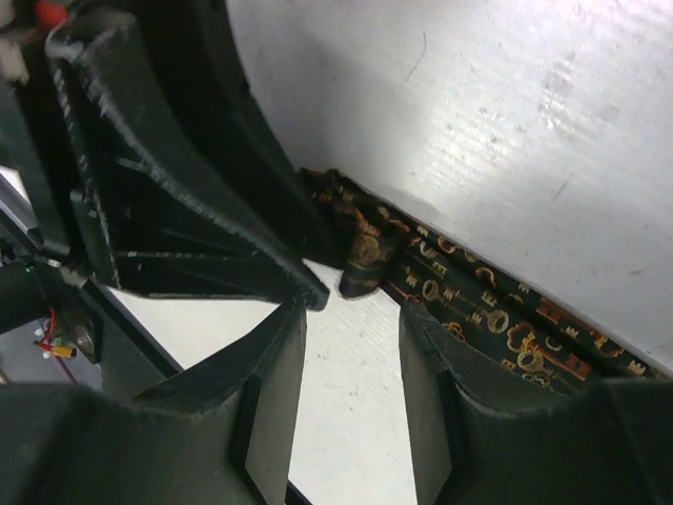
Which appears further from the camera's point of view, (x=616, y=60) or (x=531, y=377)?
(x=531, y=377)

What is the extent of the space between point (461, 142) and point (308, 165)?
0.250ft

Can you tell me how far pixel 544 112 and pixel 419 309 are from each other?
7.7 centimetres

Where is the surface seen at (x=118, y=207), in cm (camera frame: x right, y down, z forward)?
(-7.1, -1.5, 15.3)

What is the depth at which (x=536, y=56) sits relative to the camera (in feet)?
0.46

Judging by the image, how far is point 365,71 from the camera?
0.18 meters

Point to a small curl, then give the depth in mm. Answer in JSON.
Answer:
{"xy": [365, 258], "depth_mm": 188}

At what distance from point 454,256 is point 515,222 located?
0.03 m

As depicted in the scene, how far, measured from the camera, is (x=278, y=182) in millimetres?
178

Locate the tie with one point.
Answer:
(486,310)

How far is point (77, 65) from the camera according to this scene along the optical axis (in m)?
0.11

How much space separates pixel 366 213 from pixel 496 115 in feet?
0.21

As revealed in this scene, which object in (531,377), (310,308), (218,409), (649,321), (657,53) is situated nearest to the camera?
(218,409)

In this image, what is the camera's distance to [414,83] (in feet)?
0.55

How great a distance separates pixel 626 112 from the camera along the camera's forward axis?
0.424 feet

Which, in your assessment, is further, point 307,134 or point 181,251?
point 307,134

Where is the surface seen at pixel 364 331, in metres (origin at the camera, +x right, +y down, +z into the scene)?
(0.014, 0.040, 0.229)

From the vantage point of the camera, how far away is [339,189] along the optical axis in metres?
0.20

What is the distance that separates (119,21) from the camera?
11.8cm
